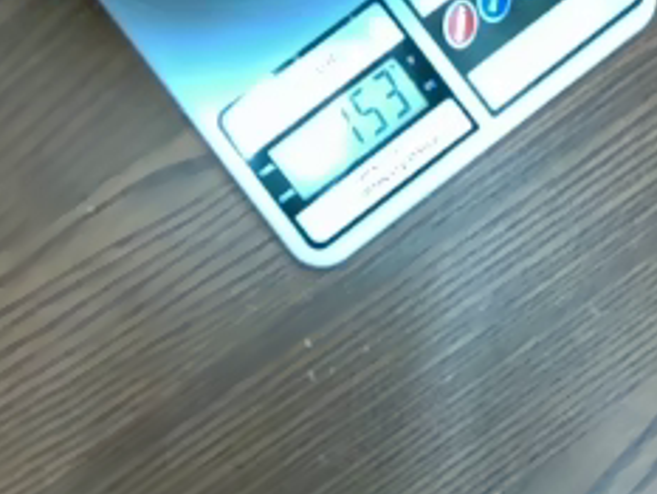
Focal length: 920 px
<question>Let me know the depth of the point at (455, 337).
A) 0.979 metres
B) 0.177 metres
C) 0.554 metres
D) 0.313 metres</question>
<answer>D) 0.313 metres</answer>
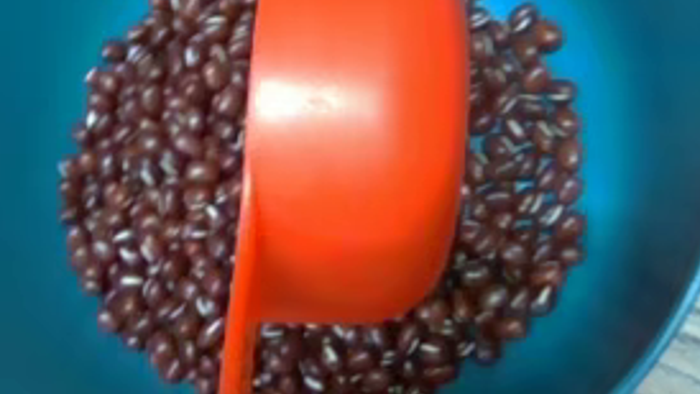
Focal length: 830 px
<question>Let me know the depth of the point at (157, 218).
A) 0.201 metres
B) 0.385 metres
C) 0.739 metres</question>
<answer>A) 0.201 metres</answer>
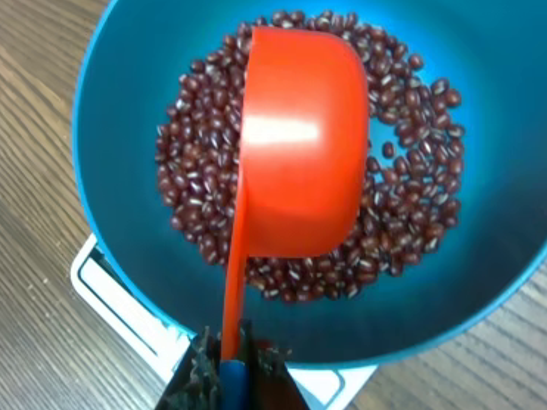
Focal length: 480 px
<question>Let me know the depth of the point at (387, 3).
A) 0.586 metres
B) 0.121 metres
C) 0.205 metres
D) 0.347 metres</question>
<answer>C) 0.205 metres</answer>
